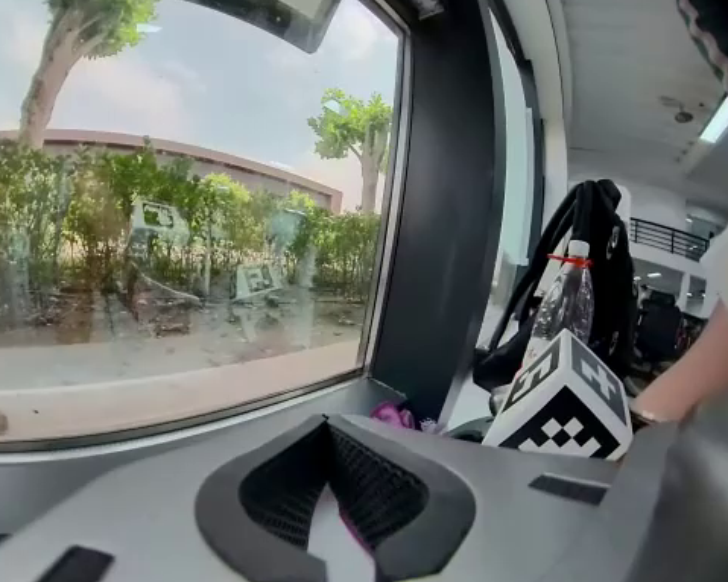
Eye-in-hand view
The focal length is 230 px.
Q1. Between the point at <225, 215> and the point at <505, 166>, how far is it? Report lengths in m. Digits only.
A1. 0.318

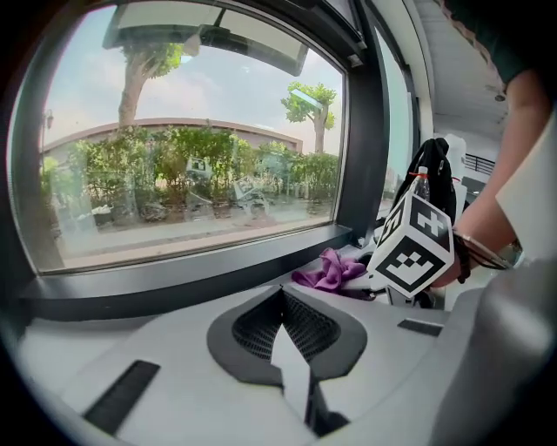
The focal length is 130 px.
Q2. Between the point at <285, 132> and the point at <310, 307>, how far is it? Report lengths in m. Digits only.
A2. 0.324

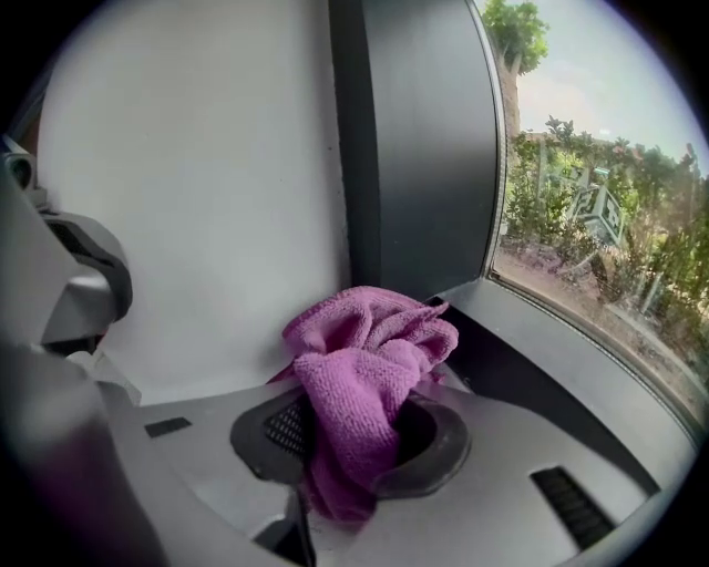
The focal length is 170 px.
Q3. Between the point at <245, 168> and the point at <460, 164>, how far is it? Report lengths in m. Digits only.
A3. 0.126

